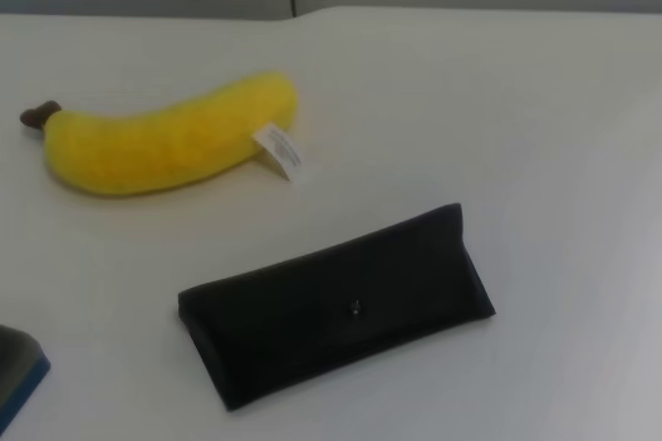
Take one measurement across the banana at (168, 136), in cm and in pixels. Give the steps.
Physical size ~ 14.9 cm
Opposite edges: (45, 153), (290, 121)
Size in the image = sqrt((290 - 45)**2 + (153 - 121)**2) = 247 px
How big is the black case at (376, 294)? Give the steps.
Physical size ~ 15.9 cm
Opposite edges: (200, 353), (471, 263)
Size in the image = sqrt((471 - 200)**2 + (353 - 263)**2) = 286 px
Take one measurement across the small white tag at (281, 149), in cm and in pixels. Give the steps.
Physical size ~ 3.3 cm
Opposite edges: (264, 128), (299, 170)
Size in the image = sqrt((299 - 264)**2 + (170 - 128)**2) = 55 px
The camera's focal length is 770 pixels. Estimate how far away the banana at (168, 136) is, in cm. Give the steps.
Depth = focal length * physical size / size in the image = 770 * 14.9 / 247 = 46.4 cm
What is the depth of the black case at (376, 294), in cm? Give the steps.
Depth = focal length * physical size / size in the image = 770 * 15.9 / 286 = 42.8 cm
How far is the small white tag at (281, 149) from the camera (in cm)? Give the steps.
Depth = focal length * physical size / size in the image = 770 * 3.3 / 55 = 46.2 cm
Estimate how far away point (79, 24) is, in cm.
58.3
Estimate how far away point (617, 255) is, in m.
0.451
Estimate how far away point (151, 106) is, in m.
0.532
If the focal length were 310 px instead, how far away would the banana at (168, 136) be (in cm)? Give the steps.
Depth = focal length * physical size / size in the image = 310 * 14.9 / 247 = 18.7 cm
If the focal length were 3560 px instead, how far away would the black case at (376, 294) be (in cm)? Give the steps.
Depth = focal length * physical size / size in the image = 3560 * 15.9 / 286 = 197.9 cm
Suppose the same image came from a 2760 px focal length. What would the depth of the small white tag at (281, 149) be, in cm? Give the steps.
Depth = focal length * physical size / size in the image = 2760 * 3.3 / 55 = 165.6 cm
